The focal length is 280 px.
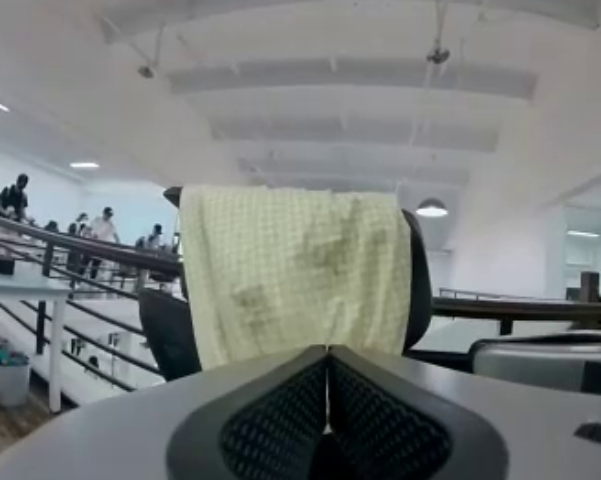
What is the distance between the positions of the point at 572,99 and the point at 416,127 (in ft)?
7.375

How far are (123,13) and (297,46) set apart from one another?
6.787 ft

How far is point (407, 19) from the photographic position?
207.9 centimetres

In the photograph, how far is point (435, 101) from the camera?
10.240ft

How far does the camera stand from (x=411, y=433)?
0.067 metres

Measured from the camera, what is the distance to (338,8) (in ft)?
6.969

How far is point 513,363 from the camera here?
0.391 feet

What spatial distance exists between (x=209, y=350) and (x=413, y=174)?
5171 millimetres

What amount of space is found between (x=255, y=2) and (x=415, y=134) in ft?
9.421

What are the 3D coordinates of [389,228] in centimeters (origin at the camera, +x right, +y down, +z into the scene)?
(6.1, -0.8, 18.3)

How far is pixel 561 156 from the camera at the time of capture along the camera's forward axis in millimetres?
3037

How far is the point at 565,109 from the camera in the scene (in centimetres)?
250.2

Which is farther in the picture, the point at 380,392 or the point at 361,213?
the point at 361,213

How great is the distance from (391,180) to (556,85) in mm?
3141

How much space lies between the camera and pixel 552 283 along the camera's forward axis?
9.876 ft

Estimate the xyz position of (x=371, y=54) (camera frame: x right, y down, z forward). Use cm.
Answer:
(78.0, -211.6, 265.8)

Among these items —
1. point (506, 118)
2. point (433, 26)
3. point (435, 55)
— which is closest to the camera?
point (435, 55)

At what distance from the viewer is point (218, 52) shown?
9.633 feet

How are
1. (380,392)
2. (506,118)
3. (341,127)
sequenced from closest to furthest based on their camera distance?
1. (380,392)
2. (506,118)
3. (341,127)

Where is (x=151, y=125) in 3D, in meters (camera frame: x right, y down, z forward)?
(-2.331, -1.706, 3.796)

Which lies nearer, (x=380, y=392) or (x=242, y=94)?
(x=380, y=392)

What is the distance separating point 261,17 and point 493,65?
2682 millimetres

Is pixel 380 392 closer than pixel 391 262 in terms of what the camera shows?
Yes
